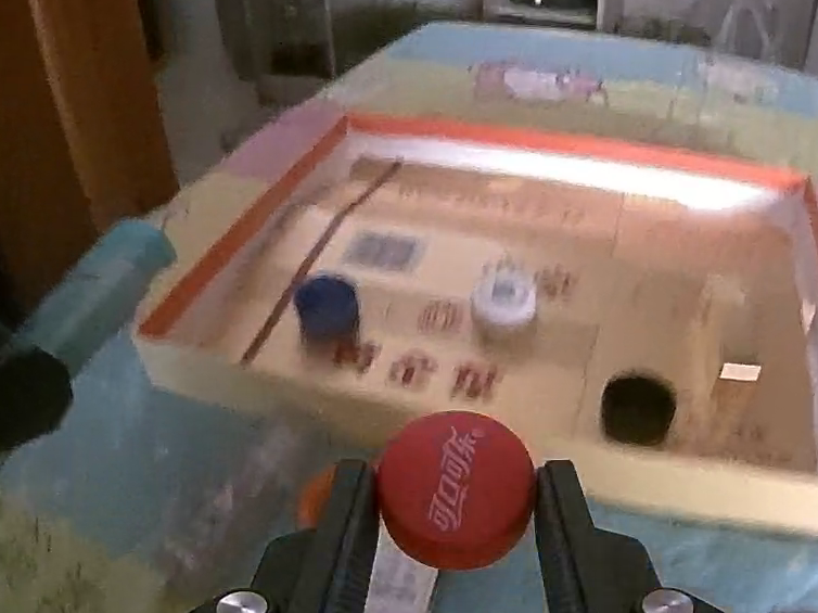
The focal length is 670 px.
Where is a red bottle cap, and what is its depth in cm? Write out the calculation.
Position in the image: (458, 492)
Edge pixels: (455, 411), (455, 571)
Size in pixels = 571 - 411 = 160 px
Physical size ~ 2.9 cm
Distance from the camera = focal length * physical size / size in pixels = 670 * 2.9 / 160 = 12.1 cm
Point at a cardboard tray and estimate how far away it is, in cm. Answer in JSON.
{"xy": [756, 497], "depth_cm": 20.9}
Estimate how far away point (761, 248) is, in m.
0.35
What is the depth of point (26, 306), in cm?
33.6
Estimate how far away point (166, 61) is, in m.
2.66
